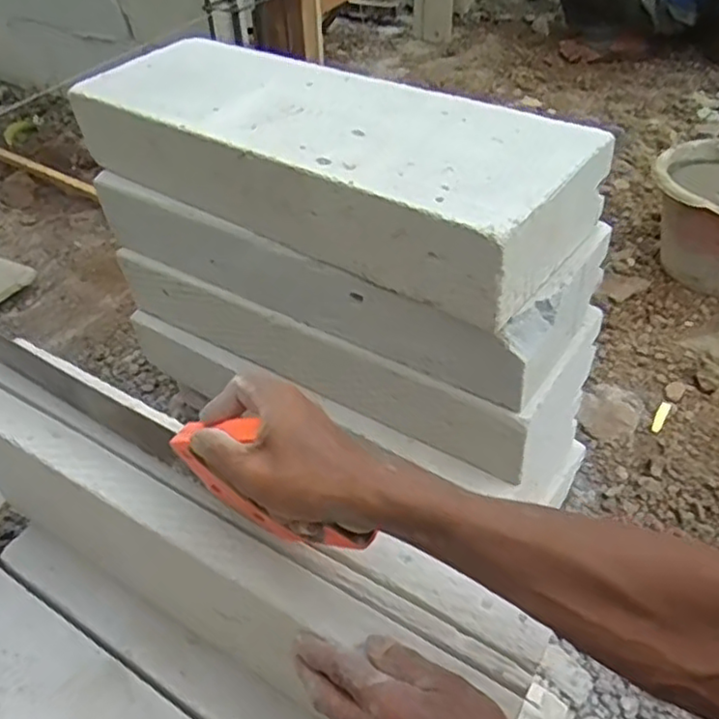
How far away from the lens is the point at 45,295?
1339 mm

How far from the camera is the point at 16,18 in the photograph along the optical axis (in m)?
1.908

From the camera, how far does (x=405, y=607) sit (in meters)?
0.504

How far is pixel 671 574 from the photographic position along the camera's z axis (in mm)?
346

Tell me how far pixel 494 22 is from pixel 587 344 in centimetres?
215.3

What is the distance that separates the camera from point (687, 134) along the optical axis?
1788 mm

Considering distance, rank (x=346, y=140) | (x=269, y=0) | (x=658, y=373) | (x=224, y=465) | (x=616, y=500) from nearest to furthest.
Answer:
(x=224, y=465)
(x=346, y=140)
(x=616, y=500)
(x=658, y=373)
(x=269, y=0)

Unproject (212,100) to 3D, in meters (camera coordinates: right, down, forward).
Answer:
(-0.165, -0.289, 0.744)

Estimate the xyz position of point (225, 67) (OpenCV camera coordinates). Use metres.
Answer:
(-0.168, -0.366, 0.834)

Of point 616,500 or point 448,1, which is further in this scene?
point 448,1

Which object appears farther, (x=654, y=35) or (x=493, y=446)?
(x=654, y=35)

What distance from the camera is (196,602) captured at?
705mm

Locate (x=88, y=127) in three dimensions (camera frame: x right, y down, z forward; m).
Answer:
(-0.331, -0.284, 0.813)

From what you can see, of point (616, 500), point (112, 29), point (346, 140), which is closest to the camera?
point (346, 140)

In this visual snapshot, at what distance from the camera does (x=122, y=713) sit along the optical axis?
2.110 feet

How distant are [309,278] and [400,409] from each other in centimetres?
17.5

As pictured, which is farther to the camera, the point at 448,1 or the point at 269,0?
the point at 448,1

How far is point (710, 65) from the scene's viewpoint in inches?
79.51

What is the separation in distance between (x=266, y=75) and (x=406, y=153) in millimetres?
280

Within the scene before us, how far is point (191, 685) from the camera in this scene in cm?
65.8

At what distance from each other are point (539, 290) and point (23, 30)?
6.407 feet

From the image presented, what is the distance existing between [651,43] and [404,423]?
6.441 feet

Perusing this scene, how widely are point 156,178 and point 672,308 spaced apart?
910 millimetres
